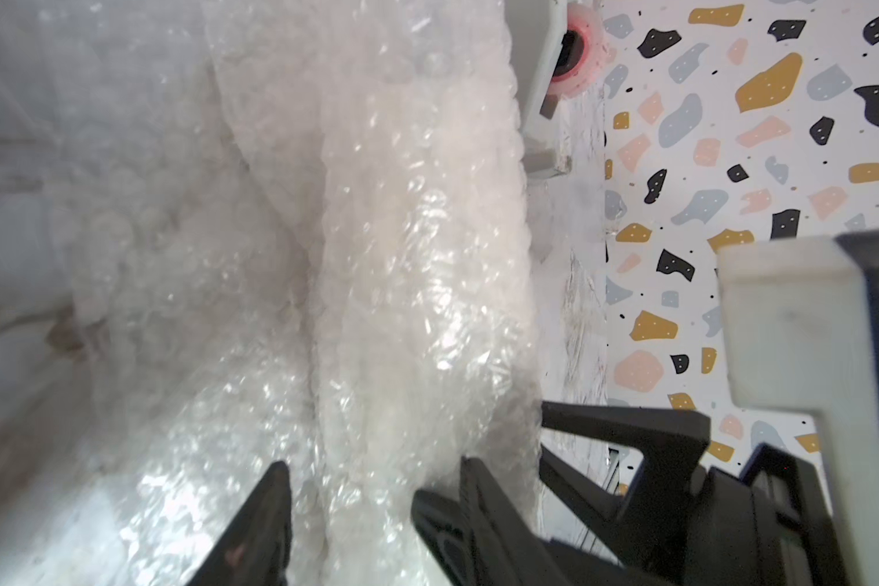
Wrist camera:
Relative to the gripper, is the white tape dispenser located at x=541, y=66 on the left?
A) Yes B) No
B
remaining fingertip advance to the white tape dispenser located at x=541, y=66?
A) 11.3 cm B) 18.2 cm
B
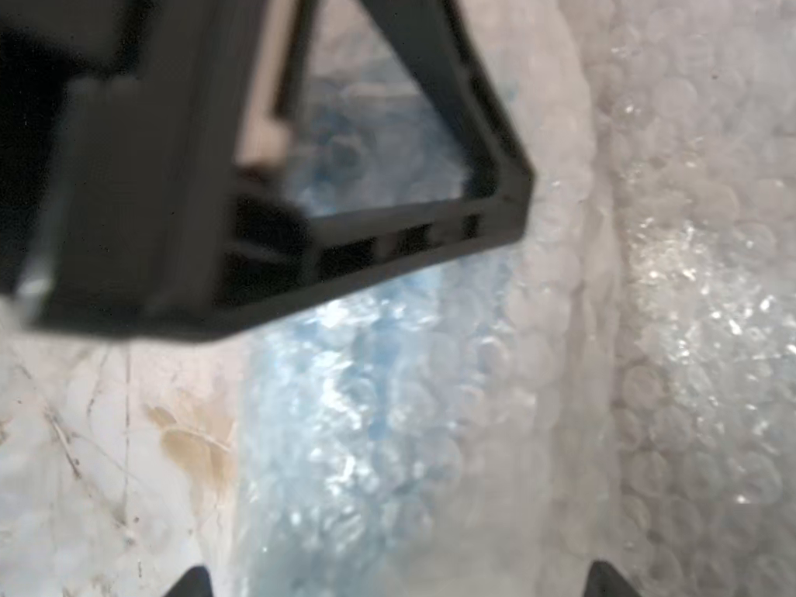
Relative to the gripper, is the wrap located at x=794, y=315 on the left?
A) Yes B) No
B
remaining fingertip advance to the wrap located at x=794, y=315?
A) 4.2 cm B) 2.0 cm
A
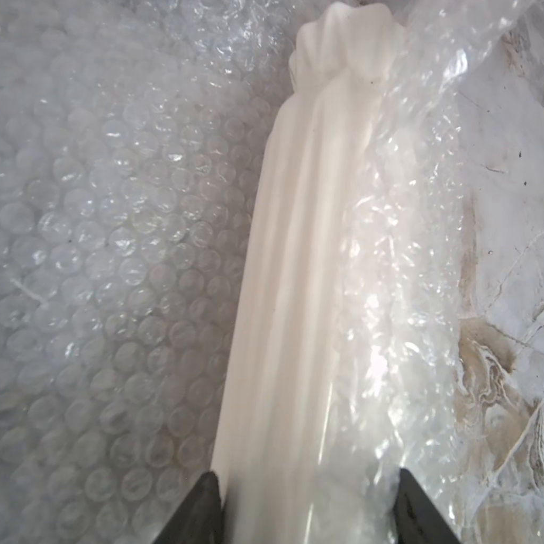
remaining fingertip advance to the cream-white vase located at x=302, y=287?
A) 7.8 cm B) 4.2 cm C) 2.2 cm
C
